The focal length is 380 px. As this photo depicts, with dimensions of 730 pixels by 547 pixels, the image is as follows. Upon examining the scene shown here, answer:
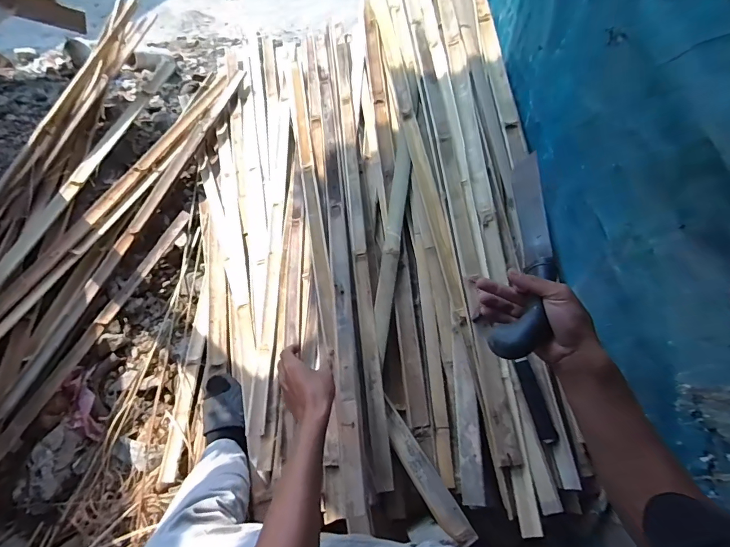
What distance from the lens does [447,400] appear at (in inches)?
33.09

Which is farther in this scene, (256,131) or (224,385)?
(256,131)

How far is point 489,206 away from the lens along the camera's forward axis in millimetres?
915

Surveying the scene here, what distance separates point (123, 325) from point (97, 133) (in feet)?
2.01

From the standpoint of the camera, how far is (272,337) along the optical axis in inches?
38.50

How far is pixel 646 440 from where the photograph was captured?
0.40m

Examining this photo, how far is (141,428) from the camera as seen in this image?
1075 mm

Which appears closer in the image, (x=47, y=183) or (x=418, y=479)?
(x=418, y=479)

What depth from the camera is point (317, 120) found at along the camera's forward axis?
1.22 metres

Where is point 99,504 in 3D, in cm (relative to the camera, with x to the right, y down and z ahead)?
(-69.9, 60.8, 100.2)

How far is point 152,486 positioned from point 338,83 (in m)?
1.33

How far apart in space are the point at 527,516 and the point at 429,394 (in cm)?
27.7

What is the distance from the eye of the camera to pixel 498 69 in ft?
3.49

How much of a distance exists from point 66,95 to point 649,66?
148.0cm

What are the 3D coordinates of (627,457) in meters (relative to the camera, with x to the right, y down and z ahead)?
(0.277, 0.195, 0.403)

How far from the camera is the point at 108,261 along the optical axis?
1.13m

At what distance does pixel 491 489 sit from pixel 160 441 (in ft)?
2.91

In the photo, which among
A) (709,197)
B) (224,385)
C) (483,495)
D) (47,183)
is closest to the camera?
(709,197)

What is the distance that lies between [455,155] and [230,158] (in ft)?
2.52

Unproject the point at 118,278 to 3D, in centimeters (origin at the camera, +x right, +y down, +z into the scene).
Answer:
(-73.7, 1.6, 113.9)

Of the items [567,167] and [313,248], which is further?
[313,248]

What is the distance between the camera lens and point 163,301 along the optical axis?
3.949 feet

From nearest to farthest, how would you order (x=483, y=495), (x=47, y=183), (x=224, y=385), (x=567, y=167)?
(x=483, y=495) < (x=567, y=167) < (x=224, y=385) < (x=47, y=183)
